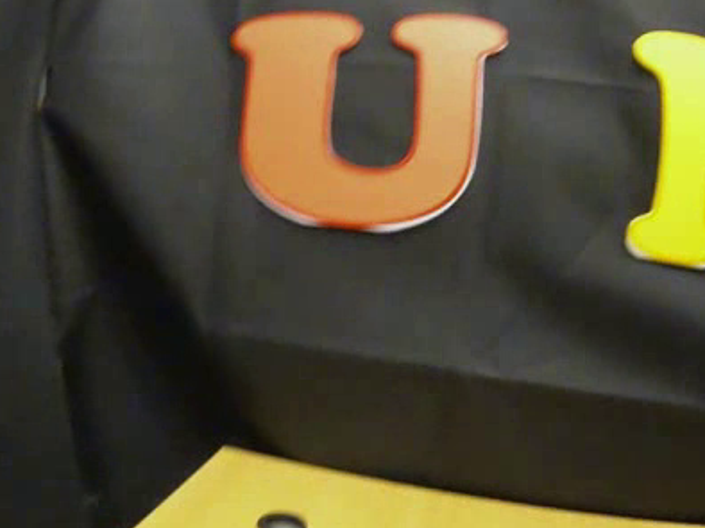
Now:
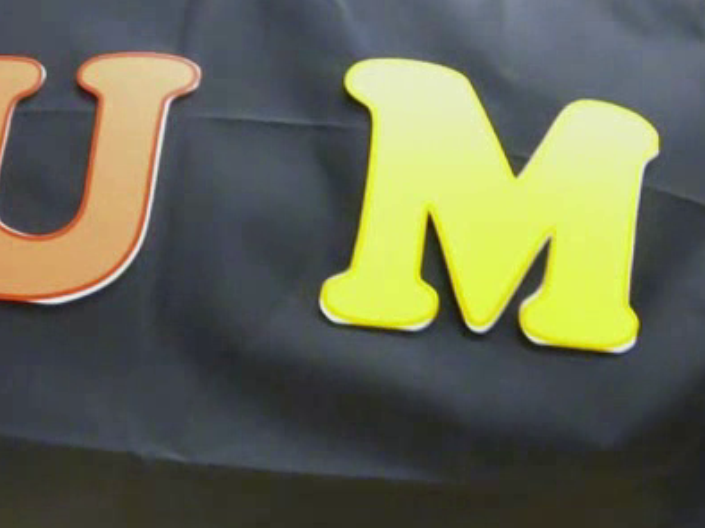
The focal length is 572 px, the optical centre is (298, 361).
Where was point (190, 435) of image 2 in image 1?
[511, 353]
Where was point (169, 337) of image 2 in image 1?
[492, 264]
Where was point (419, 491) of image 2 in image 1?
[703, 422]
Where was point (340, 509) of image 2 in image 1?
[635, 436]
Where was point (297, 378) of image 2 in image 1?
[604, 306]
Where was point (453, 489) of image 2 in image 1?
out of view
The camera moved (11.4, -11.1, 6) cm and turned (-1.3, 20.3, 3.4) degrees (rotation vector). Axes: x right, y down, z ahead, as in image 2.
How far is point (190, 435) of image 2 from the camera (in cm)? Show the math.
Match in image 1: (511, 353)
Lens distortion: too large to triangulate
Estimated depth ≈ 54.4 cm
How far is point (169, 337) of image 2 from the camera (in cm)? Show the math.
Match in image 1: (492, 264)
Lens distortion: too large to triangulate
Estimated depth ≈ 52.9 cm
